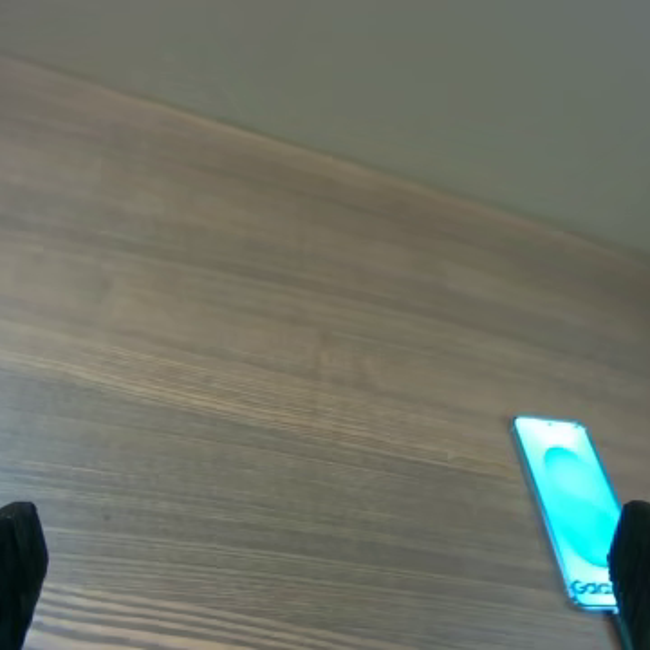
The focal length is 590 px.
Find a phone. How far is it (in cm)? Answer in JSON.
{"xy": [571, 481], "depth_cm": 43.6}
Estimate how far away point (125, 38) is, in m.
0.591
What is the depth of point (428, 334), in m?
0.511
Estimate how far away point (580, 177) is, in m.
0.694
